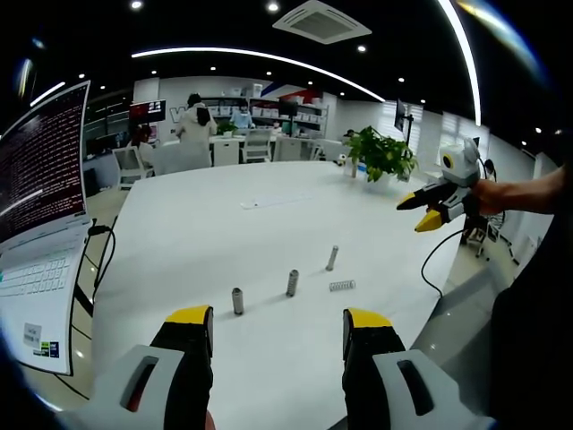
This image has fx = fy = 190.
- the depth at the point at [146, 278]?
- 12.0 in.
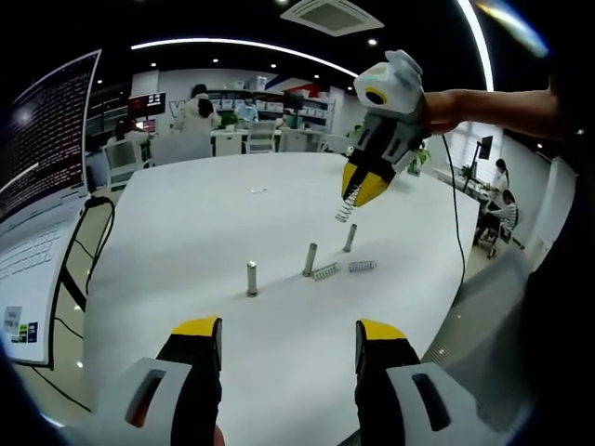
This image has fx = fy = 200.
- the depth at the point at [244, 217]?
- 17.8 in.
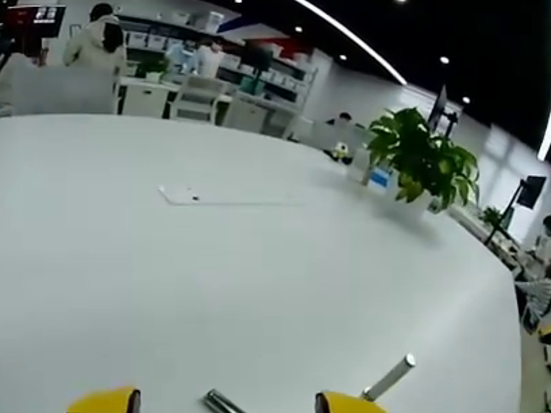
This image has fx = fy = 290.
- the depth at the point at [254, 57]?
- 153.3 in.
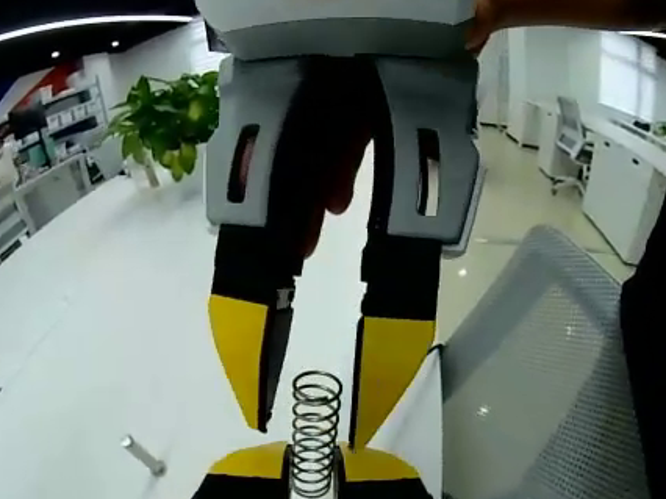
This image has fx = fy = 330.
- the depth at the point at [230, 183]?
- 4.0 in.
